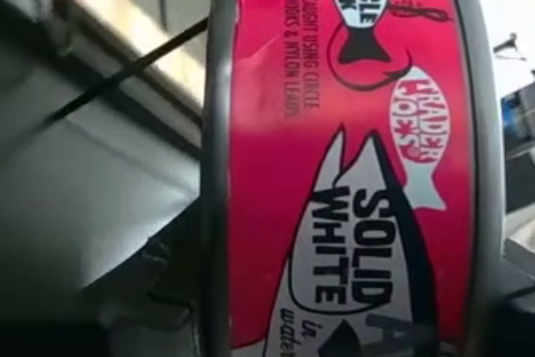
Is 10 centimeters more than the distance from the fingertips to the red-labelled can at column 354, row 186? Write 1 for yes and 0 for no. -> 1
